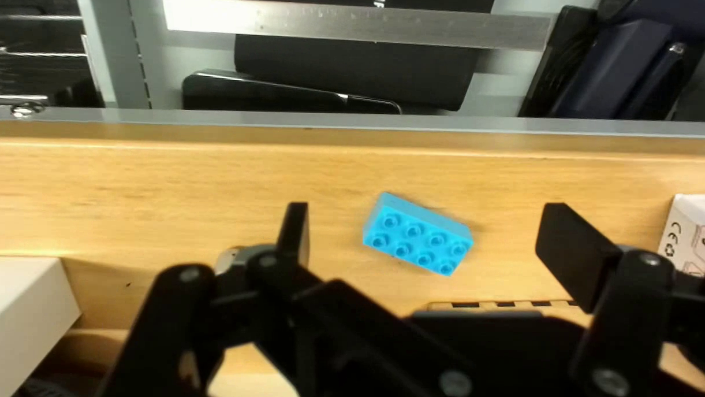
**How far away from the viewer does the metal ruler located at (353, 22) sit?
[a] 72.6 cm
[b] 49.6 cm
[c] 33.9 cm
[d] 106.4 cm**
c

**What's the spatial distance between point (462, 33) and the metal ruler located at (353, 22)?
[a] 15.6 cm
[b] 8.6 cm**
b

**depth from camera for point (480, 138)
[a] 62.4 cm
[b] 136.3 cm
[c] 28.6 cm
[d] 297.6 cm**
c

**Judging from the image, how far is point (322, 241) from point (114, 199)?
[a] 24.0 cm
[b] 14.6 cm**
b

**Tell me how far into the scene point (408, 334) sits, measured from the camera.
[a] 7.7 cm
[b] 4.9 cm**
a

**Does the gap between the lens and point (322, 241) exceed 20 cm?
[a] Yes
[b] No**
a

